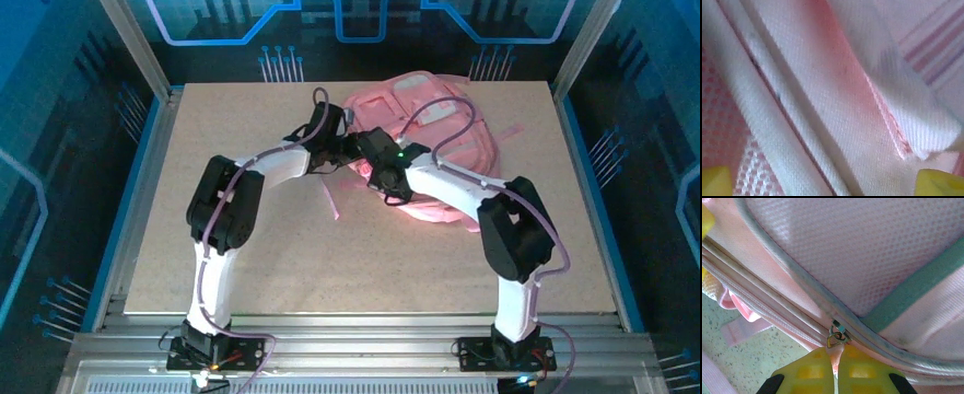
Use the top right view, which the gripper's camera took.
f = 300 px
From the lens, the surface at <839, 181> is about 8.8 centimetres away.
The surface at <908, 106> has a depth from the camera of 8.9 centimetres.
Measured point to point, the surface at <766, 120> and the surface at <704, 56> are 2.8 centimetres apart.
